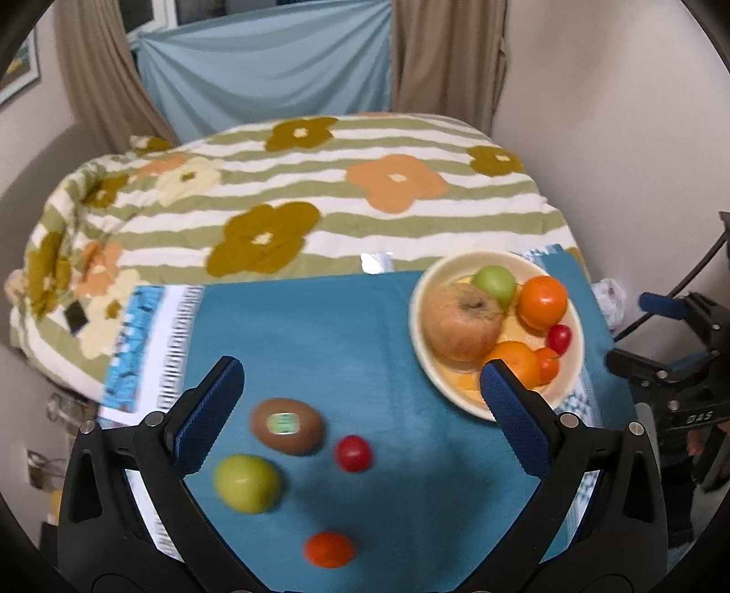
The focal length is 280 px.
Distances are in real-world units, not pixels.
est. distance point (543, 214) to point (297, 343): 72.7 centimeters.
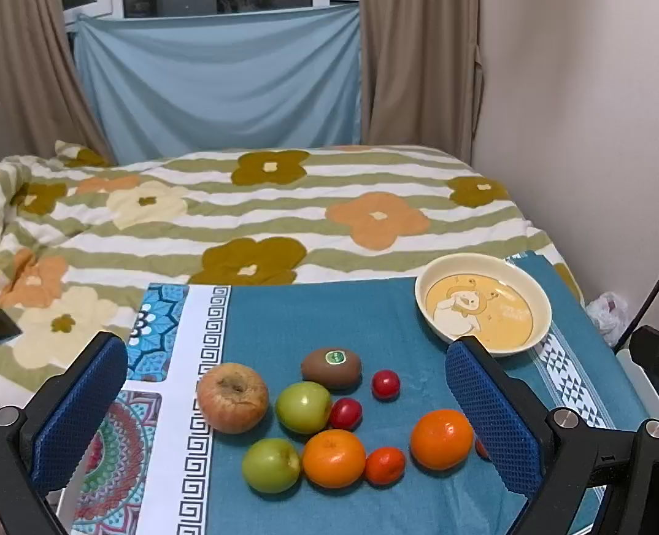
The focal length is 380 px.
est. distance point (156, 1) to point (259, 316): 152.6 centimeters.
